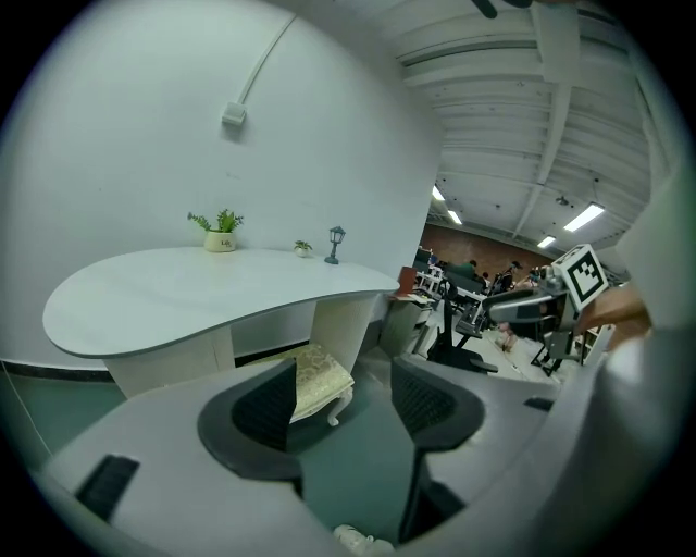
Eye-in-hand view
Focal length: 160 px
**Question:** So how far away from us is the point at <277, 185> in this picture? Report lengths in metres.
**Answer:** 0.705 m

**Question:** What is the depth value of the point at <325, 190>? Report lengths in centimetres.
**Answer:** 88.4 cm

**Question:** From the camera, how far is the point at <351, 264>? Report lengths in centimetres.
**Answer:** 96.2 cm

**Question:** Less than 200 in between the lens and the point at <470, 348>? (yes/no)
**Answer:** Yes

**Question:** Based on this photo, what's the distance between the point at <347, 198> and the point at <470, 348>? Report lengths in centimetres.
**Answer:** 298.4 cm

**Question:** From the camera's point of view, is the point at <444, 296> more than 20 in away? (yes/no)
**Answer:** Yes

